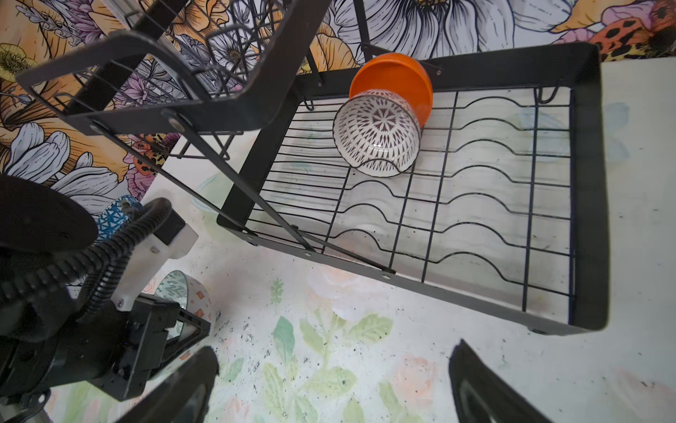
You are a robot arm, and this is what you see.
the orange bowl at pixel [393, 72] left or right of hand: right
Gripper-view vertical move to the white black-lattice bowl at pixel [376, 128]: up
the white black-lattice bowl at pixel [376, 128] lateral offset from the fingertips: right by 6.9 centimetres
forward gripper travel left to the orange bowl at pixel [393, 72]: 28.1 centimetres
